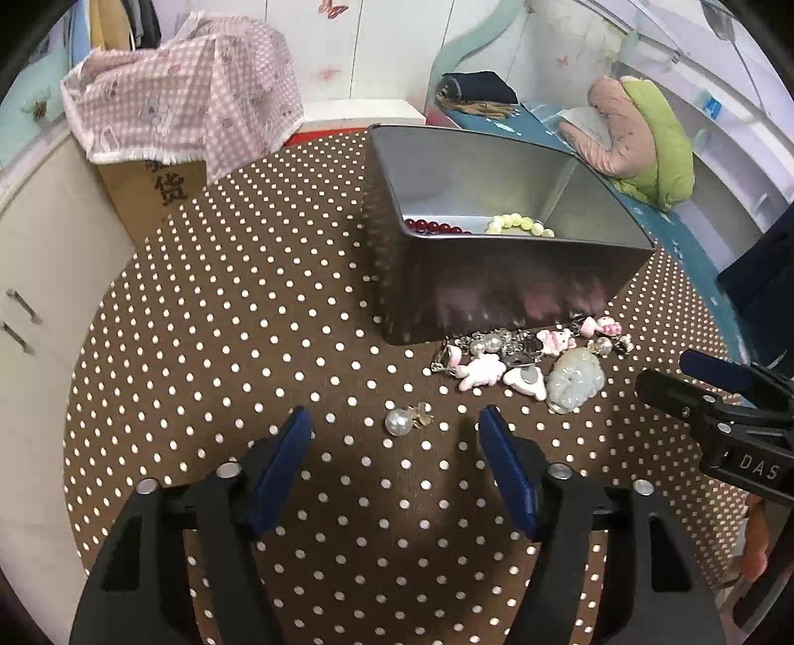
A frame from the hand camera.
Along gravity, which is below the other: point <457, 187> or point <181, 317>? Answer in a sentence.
The one that's lower is point <181, 317>.
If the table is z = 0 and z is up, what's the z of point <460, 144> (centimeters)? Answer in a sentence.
Point <460, 144> is 5.9 cm above the table.
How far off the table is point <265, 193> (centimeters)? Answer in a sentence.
Relative to the table, the height of point <265, 193> is 0.0 cm.
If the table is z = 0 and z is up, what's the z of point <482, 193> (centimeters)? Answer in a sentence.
Measured up from the table, point <482, 193> is at 2.3 cm.
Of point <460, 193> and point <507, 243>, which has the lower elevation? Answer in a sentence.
The one that's lower is point <460, 193>.
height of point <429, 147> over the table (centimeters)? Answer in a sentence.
Relative to the table, the height of point <429, 147> is 5.6 cm.
